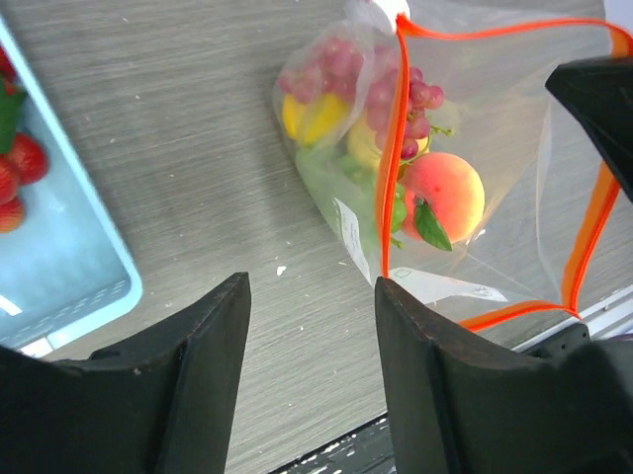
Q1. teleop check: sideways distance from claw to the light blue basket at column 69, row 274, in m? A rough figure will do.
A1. left: 0.20 m

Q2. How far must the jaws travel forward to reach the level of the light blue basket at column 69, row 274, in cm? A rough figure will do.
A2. 9 cm

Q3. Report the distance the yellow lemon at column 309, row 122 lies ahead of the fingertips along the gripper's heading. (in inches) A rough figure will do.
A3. 8 in

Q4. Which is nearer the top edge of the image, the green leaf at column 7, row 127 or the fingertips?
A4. the green leaf at column 7, row 127

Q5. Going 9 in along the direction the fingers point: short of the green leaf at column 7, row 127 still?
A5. no

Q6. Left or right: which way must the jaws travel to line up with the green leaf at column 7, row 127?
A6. left

